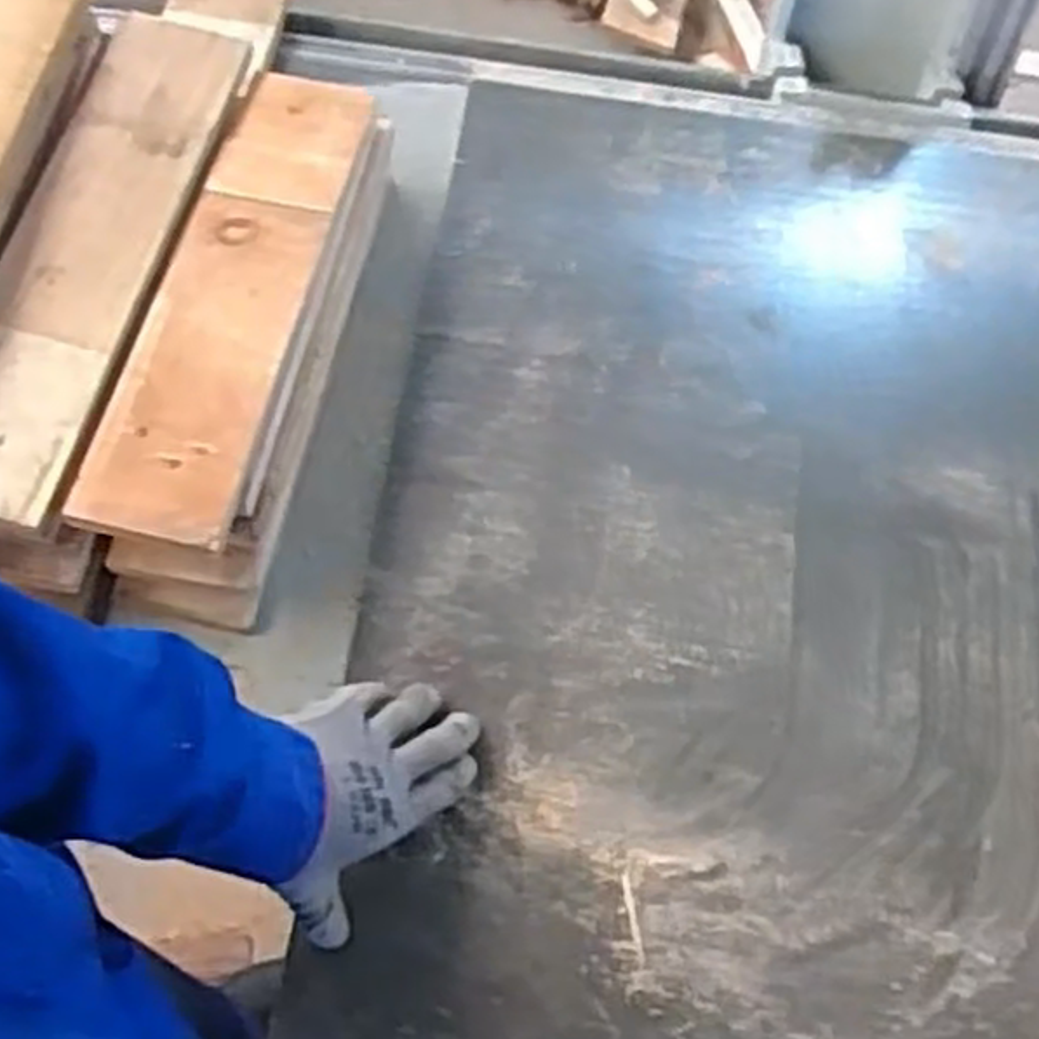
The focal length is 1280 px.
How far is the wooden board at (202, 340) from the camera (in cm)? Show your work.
Opposite edges: (334, 84), (144, 541)
True size ≈ 30.4 cm
Size in the image = √((334 − 144)² + (541 − 84)²) = 495 px
Depth = focal length × true size ÷ size in the image = 1280 × 30.4 ÷ 495 = 78.6 cm
